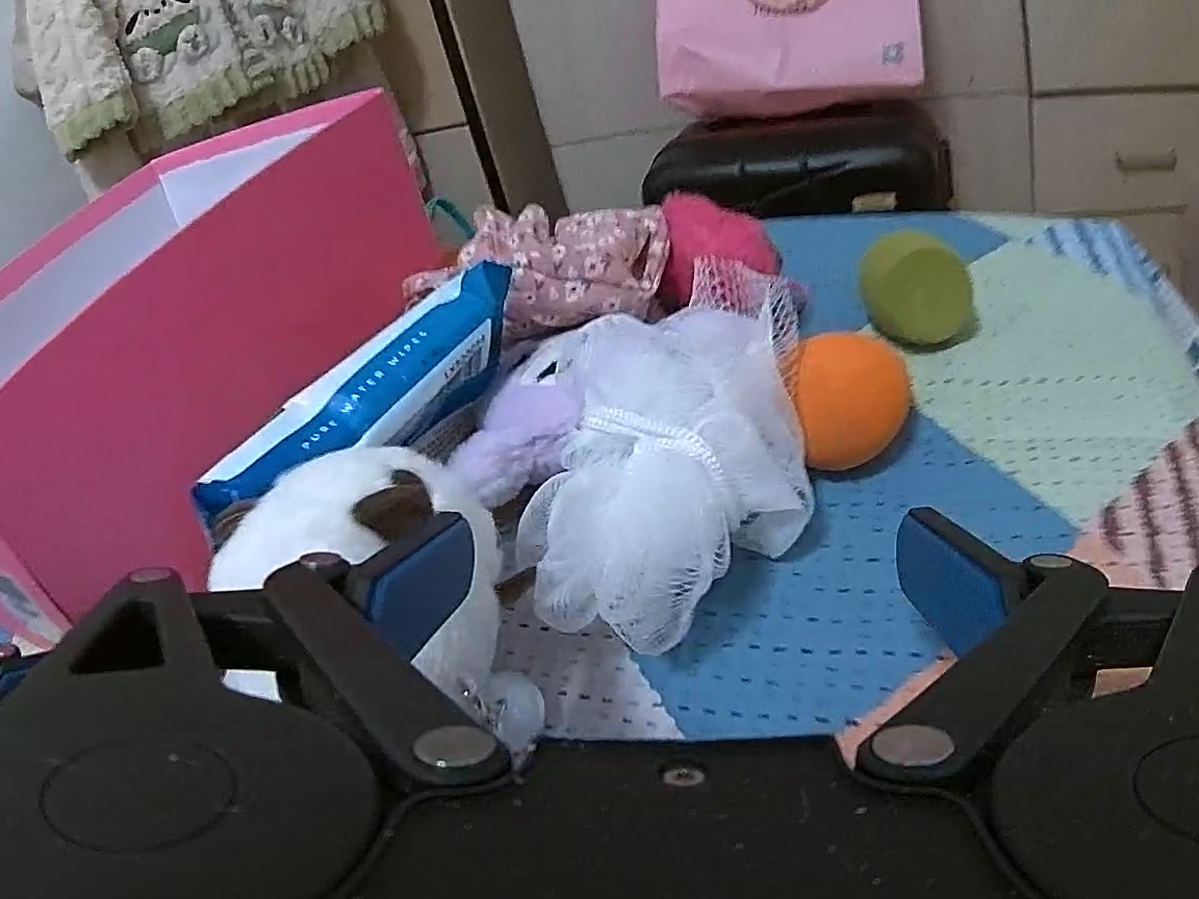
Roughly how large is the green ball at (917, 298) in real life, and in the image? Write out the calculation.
Real size ≈ 4.6 cm
Edge pixels: (902, 229), (930, 351)
Size in pixels = √((930 - 902)² + (351 - 229)²) = 125 px
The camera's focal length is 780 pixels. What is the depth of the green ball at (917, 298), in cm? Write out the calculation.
Depth = focal length · real size / size in pixels = 780 · 4.6 / 125 = 28.7 cm
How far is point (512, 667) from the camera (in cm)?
19.3
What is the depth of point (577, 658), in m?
0.193
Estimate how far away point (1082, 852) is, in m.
0.039
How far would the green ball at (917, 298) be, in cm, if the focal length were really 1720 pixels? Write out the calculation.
Depth = focal length · real size / size in pixels = 1720 · 4.6 / 125 = 63.3 cm
